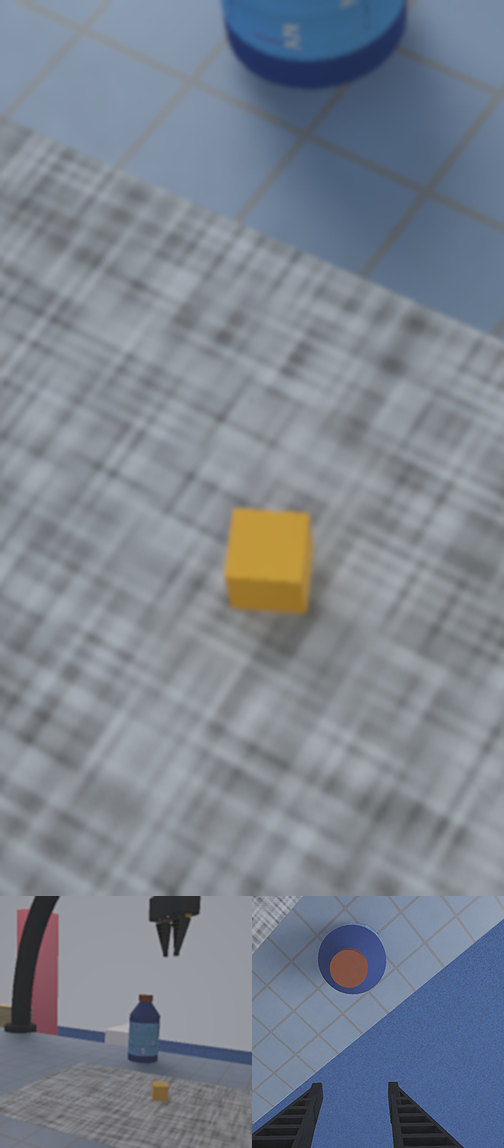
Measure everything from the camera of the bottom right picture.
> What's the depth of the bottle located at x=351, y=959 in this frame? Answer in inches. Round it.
8in
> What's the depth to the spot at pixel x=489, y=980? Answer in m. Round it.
1.24m
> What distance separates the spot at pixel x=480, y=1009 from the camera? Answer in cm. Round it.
128cm
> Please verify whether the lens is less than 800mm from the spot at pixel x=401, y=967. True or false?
true
